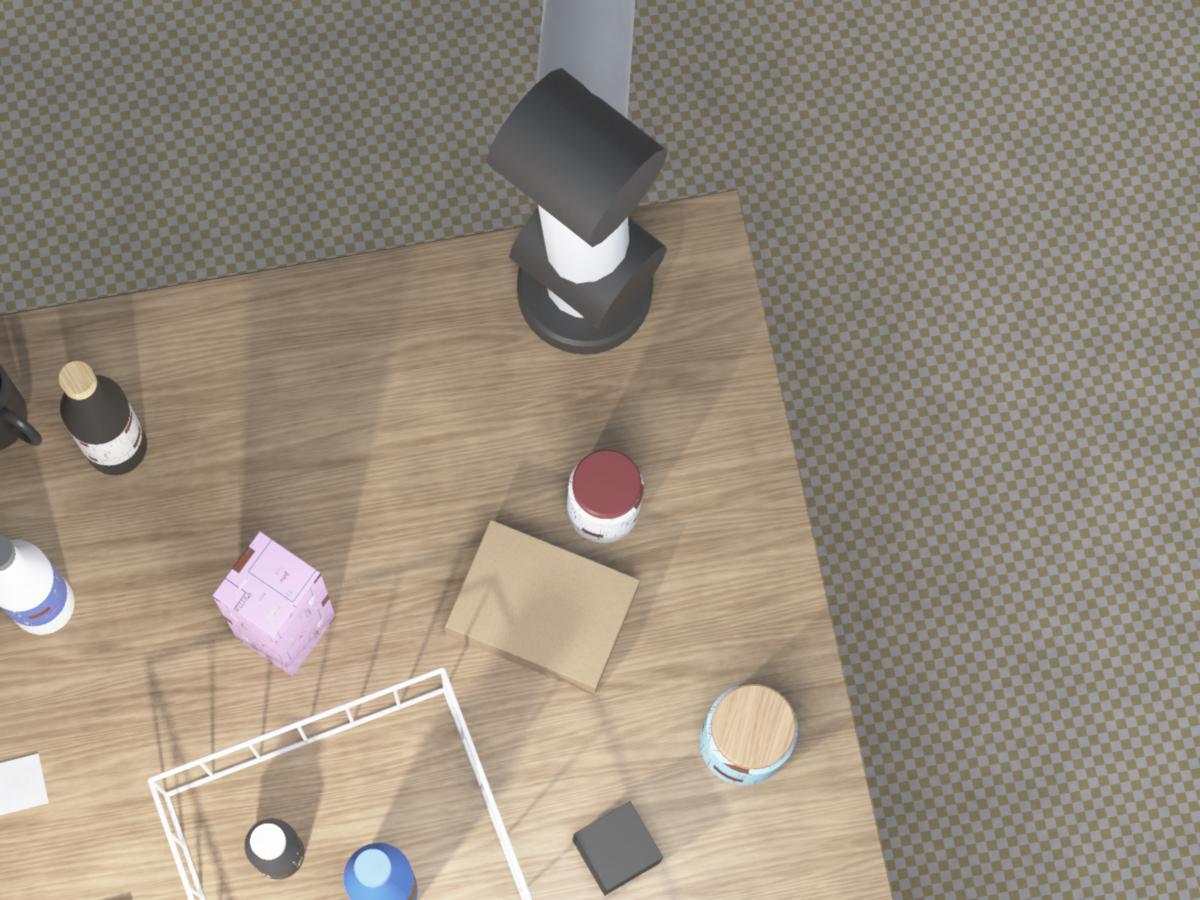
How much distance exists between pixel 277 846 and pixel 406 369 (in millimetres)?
495

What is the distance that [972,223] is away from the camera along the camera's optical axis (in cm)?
335.0

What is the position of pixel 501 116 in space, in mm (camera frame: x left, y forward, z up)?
(131, 3364, 445)

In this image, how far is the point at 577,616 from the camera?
2.346 meters

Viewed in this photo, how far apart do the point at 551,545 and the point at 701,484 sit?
0.551 feet

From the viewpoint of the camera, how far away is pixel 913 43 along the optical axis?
134.37 inches

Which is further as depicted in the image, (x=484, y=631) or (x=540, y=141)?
(x=484, y=631)

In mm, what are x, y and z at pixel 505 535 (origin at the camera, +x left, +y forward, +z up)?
(89, 2363, -80)

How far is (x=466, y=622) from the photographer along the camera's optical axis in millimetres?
2341

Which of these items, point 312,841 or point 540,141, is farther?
point 312,841

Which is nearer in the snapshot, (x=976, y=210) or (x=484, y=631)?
(x=484, y=631)

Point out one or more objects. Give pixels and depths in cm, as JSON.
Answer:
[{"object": "cube", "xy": [617, 848], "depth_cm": 227.9}, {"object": "bottle", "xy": [379, 874], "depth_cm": 209.6}]

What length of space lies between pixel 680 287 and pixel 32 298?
1.142 meters

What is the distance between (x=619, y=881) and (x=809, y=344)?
118.3 centimetres

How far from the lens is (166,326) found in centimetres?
245.0

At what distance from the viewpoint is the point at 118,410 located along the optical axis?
2.272 metres

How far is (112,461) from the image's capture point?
7.744 ft

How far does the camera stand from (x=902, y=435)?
3.273 m
